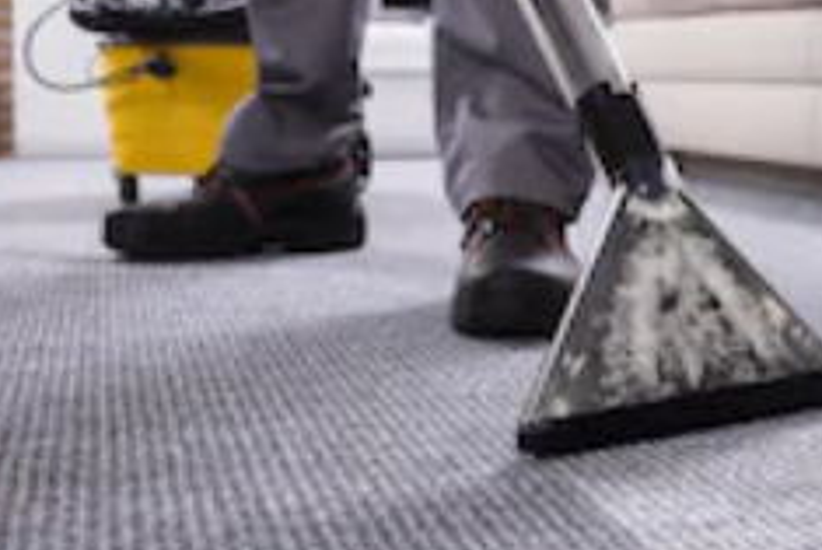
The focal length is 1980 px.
the dark work shoe at x=246, y=218 grasp width: 0.3 feet
the triangular suction nozzle breadth: 0.7 feet
the dark work shoe at x=246, y=218 span: 0.9 feet
